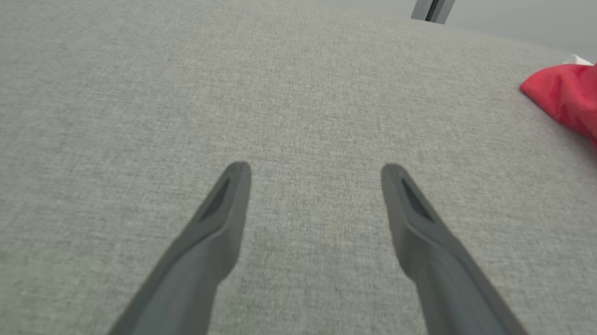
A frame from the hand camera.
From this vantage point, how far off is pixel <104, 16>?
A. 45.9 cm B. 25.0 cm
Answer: B.
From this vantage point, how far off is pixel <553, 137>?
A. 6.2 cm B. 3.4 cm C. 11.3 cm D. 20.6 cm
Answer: D.
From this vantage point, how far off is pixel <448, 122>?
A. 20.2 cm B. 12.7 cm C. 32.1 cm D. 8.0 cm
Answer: A.
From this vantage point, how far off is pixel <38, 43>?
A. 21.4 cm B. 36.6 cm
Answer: A.
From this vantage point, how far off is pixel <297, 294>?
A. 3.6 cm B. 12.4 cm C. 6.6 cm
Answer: B.
